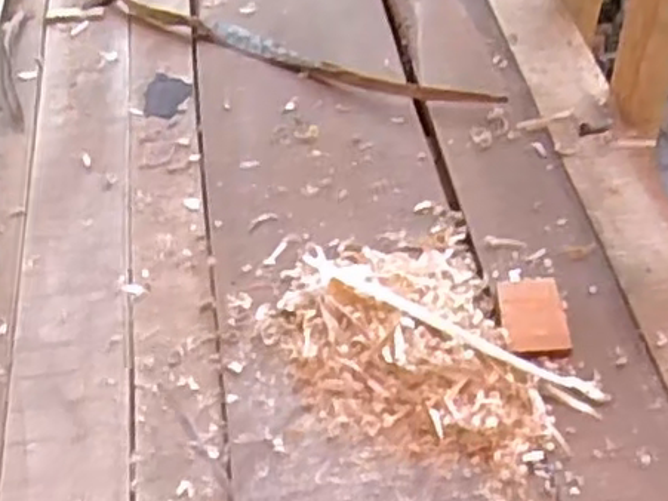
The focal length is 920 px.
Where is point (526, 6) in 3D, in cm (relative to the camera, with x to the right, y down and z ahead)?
(19.1, -24.2, 93.6)

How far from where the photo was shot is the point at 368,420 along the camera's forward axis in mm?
601

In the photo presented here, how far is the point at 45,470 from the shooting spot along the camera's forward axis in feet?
1.94

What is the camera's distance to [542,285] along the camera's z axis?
2.204 ft

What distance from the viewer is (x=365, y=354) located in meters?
0.62

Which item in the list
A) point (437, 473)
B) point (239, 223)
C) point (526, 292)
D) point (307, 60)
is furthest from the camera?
point (307, 60)

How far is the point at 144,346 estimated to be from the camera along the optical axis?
0.67 m

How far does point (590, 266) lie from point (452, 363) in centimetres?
14.9

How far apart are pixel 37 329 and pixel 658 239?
47.1cm

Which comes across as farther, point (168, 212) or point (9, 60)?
point (9, 60)

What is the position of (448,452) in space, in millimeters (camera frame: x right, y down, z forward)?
(73, 130, 588)

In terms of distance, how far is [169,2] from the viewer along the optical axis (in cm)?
95.1

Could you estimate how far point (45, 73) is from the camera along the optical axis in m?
0.89

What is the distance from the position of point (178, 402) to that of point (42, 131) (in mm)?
334

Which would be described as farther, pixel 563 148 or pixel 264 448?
pixel 563 148

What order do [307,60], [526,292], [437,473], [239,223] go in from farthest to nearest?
1. [307,60]
2. [239,223]
3. [526,292]
4. [437,473]

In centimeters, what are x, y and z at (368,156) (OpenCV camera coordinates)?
(2.9, -8.0, 78.7)

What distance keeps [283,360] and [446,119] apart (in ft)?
0.95

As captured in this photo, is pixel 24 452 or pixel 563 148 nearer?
pixel 24 452

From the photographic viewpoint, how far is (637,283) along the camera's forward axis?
67.7 cm

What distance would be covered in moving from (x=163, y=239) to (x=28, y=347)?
5.57 inches

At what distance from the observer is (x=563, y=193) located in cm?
74.0

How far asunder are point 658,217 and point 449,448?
0.897 feet
